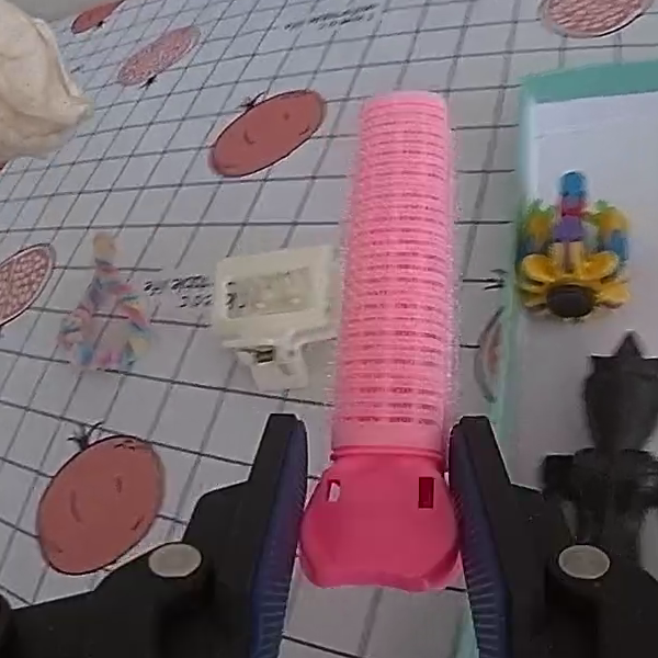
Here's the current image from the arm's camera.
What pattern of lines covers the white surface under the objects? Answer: A dark grid
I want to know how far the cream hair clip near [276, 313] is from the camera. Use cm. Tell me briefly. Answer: About 24.7 centimeters.
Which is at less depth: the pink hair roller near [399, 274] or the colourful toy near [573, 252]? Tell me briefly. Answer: That's the pink hair roller.
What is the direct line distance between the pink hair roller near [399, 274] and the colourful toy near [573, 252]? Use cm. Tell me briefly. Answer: Somewhere around 9.0 centimeters.
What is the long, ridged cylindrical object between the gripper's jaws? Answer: It looks like a hair roller.
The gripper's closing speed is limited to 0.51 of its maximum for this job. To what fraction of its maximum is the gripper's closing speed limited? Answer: It is limited to 0.51 of its maximum.
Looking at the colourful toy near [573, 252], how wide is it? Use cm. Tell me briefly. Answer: Around 3.7 centimeters across.
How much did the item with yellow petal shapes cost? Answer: The photo can't show what it cost, so I can't tell.
